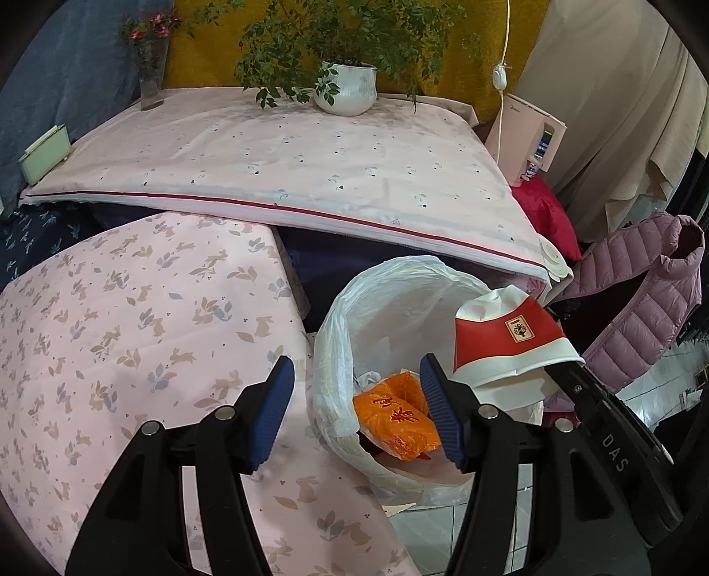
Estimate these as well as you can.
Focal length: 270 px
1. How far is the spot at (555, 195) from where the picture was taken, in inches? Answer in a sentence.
The spot at (555, 195) sits 34.7 in from the camera.
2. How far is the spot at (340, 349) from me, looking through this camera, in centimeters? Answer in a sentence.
The estimated depth of the spot at (340, 349) from the camera is 23.1 cm.
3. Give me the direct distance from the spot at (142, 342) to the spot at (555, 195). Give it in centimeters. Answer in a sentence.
From the spot at (142, 342) to the spot at (555, 195) it is 134.0 cm.
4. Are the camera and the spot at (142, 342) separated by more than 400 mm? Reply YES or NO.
NO
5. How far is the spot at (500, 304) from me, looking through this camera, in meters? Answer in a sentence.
The estimated depth of the spot at (500, 304) from the camera is 0.184 m.
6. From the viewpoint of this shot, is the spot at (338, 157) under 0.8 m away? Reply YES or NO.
YES
